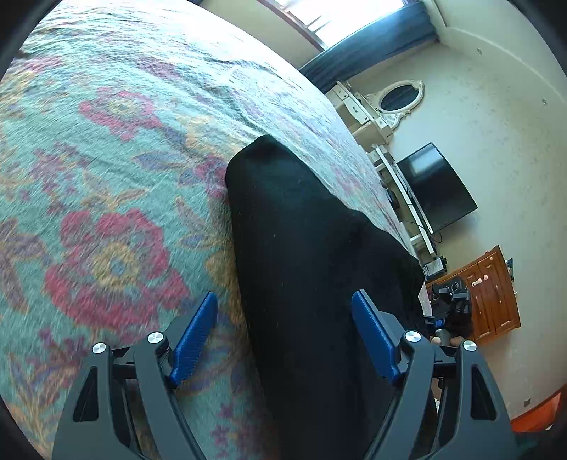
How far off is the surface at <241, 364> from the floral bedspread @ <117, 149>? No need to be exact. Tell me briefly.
My estimate is 5 inches.

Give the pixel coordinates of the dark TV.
<436, 188>

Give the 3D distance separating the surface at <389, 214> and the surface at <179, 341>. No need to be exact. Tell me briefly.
Roughly 27 inches in a straight line.

